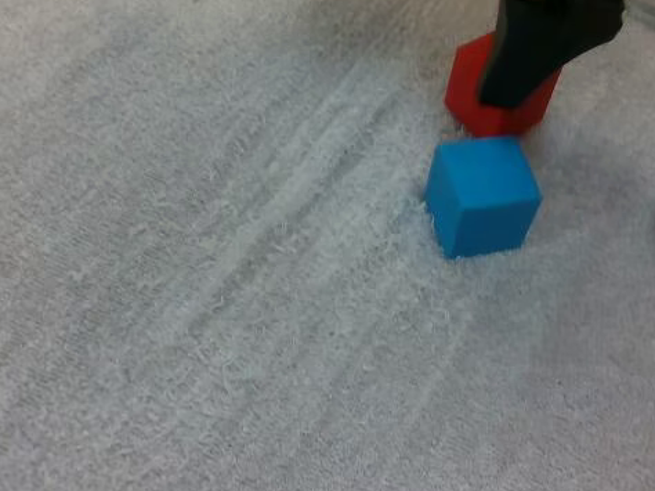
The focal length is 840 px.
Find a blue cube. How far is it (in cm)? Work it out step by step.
Pixel: (482, 195)
Endpoints: (475, 138), (490, 253)
Span in the image = sqrt((490 - 475)^2 + (253 - 138)^2) = 116 px
Physical span ≈ 5.4 cm
Distance from the camera = focal length * physical span / span in the image = 840 * 5.4 / 116 = 39.1 cm
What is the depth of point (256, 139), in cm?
43.1
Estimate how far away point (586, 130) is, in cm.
45.0
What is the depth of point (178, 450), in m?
0.338
